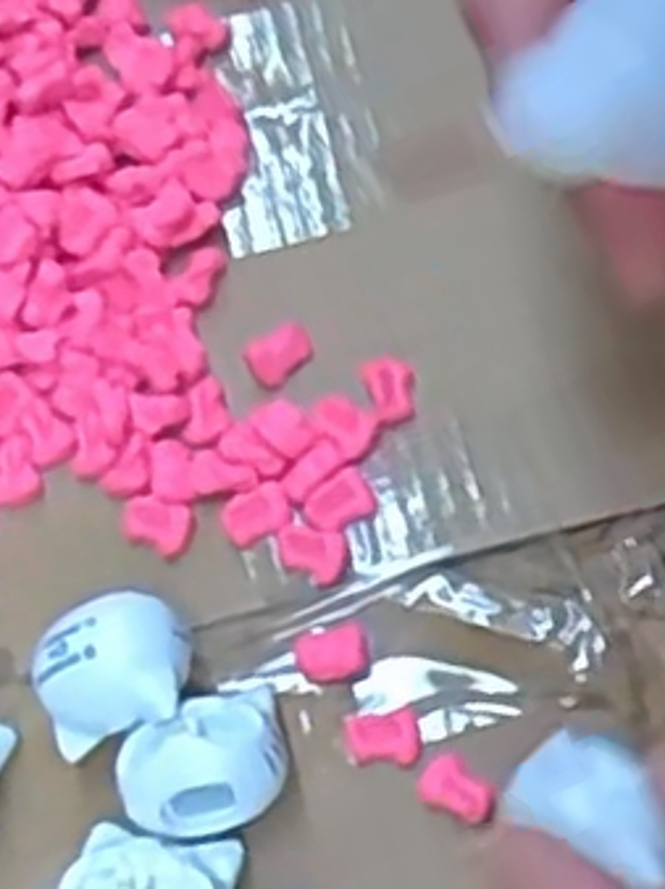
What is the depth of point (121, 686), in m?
0.24
